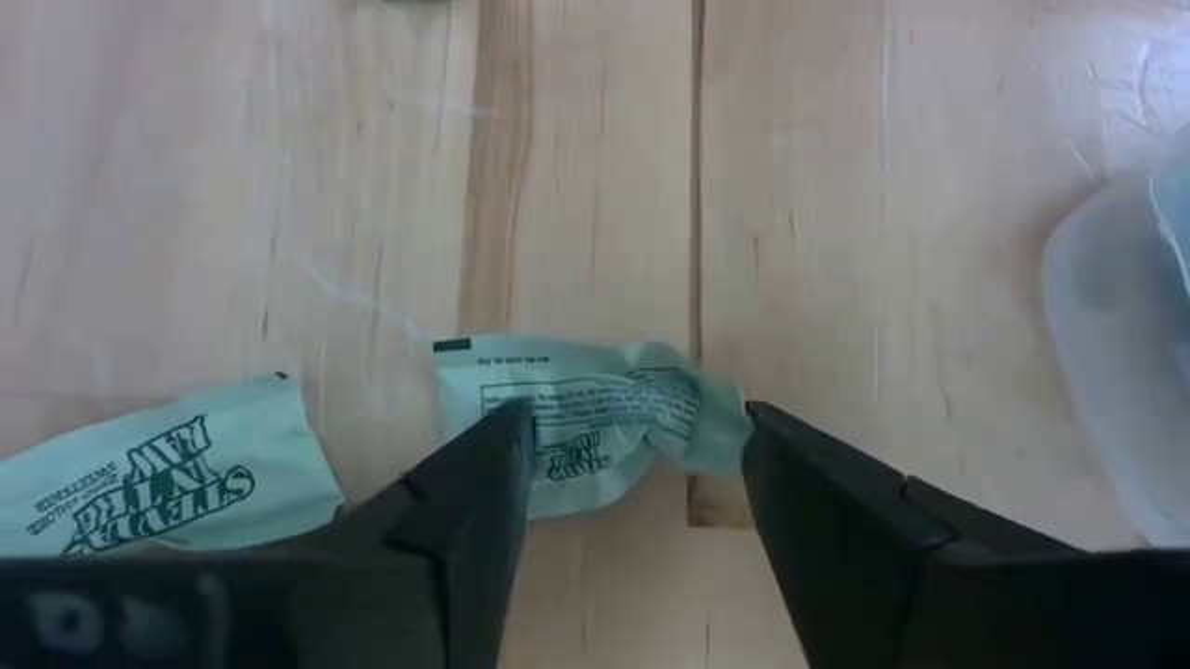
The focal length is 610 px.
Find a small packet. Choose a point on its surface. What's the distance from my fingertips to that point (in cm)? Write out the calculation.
Where the fingertips would meet: at (649, 435), depth ≈ 10.9 cm
Small packet: at (629, 407), depth ≈ 10.4 cm
Forward = object depth - fingertip depth = 10.4 - 10.9 = -0.5 cm
Right of the fingertips ≈ -0.4 cm
Down from the fingertips ≈ -0.5 cm
Distance = √(forward² + right² + down²) = √((-0.5)² + (-0.4)² + (-0.5)²) = 0.8 cm
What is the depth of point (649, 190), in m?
0.116
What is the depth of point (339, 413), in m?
0.108
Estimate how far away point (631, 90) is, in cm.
11.9
